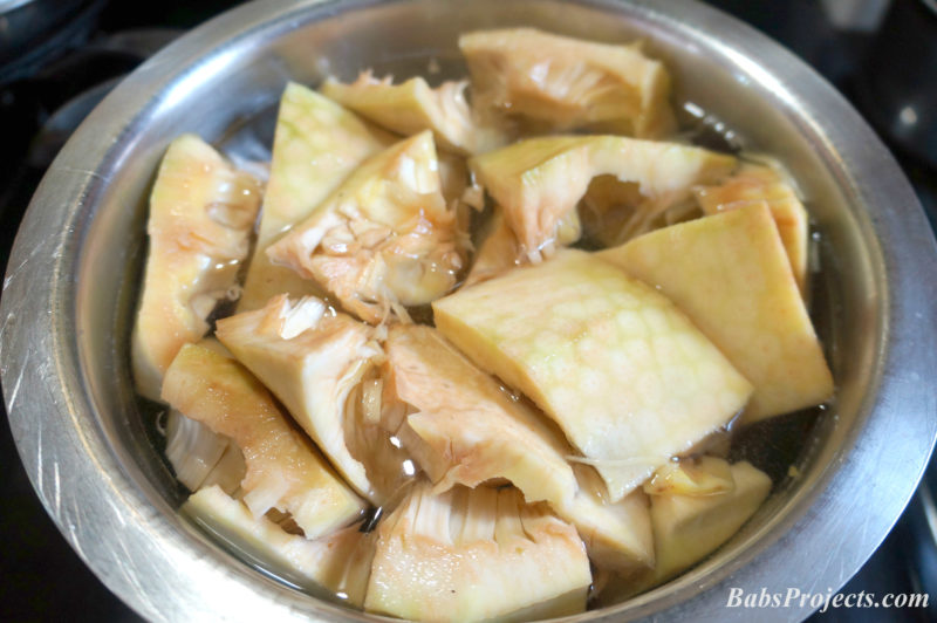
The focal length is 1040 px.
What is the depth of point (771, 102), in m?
0.326
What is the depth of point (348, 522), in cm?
25.7
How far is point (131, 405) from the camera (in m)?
0.280
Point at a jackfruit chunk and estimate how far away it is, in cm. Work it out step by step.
Location: (597, 362)
Edge pixels: (462, 289), (722, 425)
Size in the image = sqrt((722 - 462)**2 + (425 - 289)**2) = 293 px
Actual size ~ 7.5 cm
Distance = focal length * actual size / size in the image = 1040 * 7.5 / 293 = 26.6 cm
